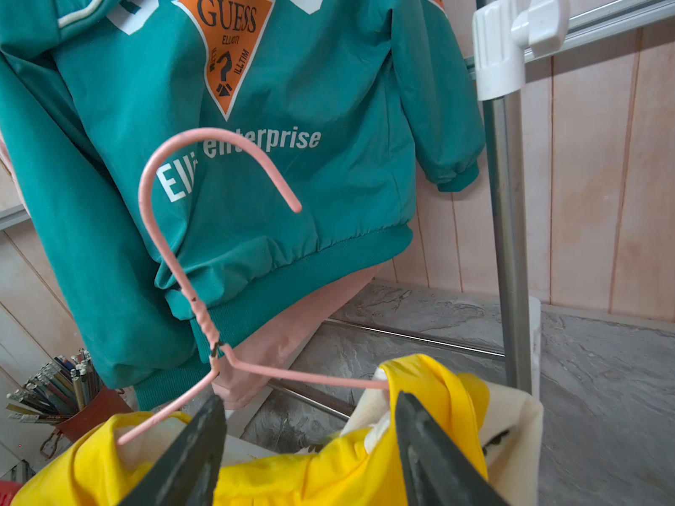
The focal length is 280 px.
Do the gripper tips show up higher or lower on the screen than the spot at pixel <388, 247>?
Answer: In the camera image, the gripper tips appear lower than the spot at pixel <388, 247>.
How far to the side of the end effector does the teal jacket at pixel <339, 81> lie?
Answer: For the teal jacket at pixel <339, 81>: 0.024 meters to the right.
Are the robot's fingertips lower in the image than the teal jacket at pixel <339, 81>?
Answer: Yes.
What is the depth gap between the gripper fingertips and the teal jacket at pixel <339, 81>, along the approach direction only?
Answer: 0.273 meters along the approach axis.
